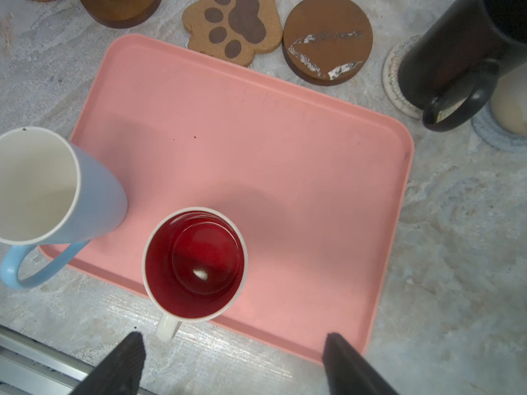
Operator: The black cup is fixed in place; which horizontal direction should the paw coaster located at (234, 29) be shifted to reach it?
Robot: Right
Operator: With respect to the camera, is the black cup moved farther or closer when it's brought to the paw coaster located at (234, 29)?
Robot: Farther
